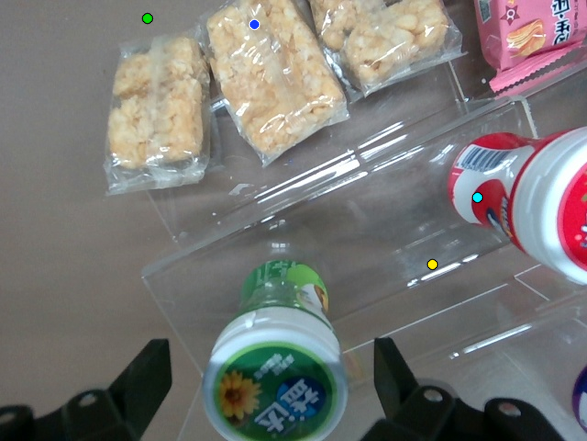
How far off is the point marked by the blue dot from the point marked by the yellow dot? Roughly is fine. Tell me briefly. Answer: Around 223 mm.
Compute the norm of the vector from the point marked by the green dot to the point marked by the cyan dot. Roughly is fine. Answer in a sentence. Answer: I get 260 mm.
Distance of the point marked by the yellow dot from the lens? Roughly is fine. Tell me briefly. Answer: Roughly 289 mm from the viewpoint.
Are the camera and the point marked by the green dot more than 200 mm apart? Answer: yes
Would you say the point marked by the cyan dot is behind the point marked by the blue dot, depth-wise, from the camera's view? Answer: no
